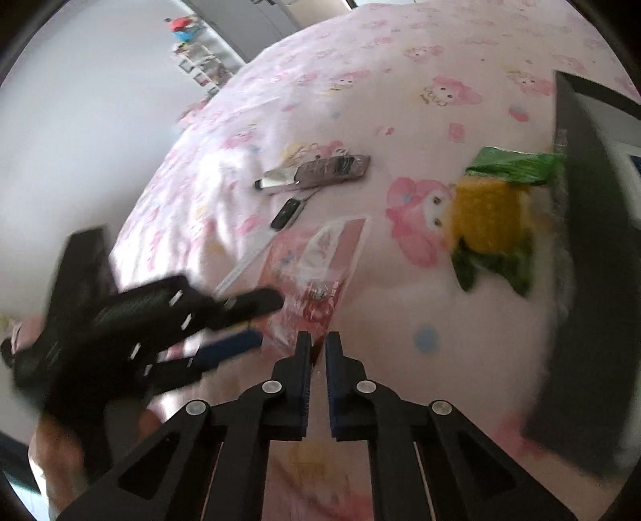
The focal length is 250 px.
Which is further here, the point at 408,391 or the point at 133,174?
the point at 133,174

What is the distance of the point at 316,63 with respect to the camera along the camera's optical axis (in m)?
0.449

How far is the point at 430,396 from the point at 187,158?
2.342 feet

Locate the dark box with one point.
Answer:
(585, 239)

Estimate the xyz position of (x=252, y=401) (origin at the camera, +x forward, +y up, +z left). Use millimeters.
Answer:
(72, -42, 21)

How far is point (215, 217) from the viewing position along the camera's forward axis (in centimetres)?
30.7

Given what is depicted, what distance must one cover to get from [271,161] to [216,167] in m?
0.139

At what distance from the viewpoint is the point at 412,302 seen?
16.0 centimetres

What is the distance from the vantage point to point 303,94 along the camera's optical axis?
1.242 feet

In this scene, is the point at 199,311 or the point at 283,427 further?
the point at 199,311

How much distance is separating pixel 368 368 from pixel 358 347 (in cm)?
1.7

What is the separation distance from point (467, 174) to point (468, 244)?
0.049 m

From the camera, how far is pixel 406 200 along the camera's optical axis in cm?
19.3

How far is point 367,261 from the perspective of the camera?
18.9 cm

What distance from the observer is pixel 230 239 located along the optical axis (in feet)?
0.918

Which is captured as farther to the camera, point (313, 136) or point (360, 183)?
point (313, 136)

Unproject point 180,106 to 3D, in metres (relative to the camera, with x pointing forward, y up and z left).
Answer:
(1.629, 1.536, 1.253)

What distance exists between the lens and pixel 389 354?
15.3cm
